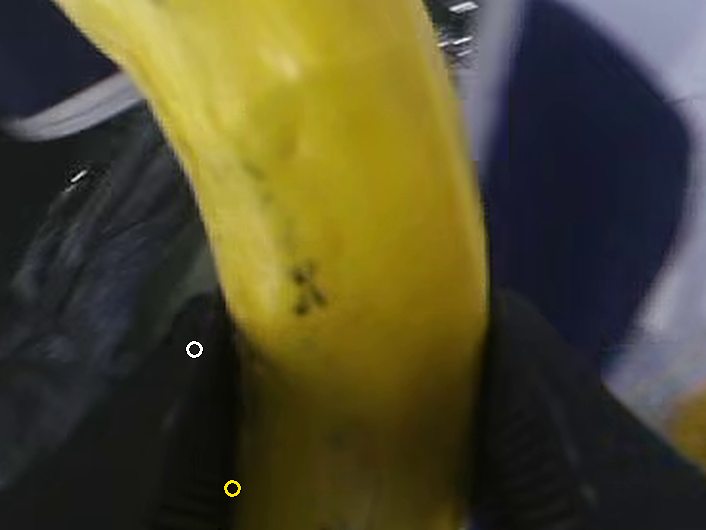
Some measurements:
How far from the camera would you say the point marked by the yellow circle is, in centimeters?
11 cm
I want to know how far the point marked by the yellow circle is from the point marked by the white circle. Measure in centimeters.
2 cm
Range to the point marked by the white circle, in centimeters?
10 cm
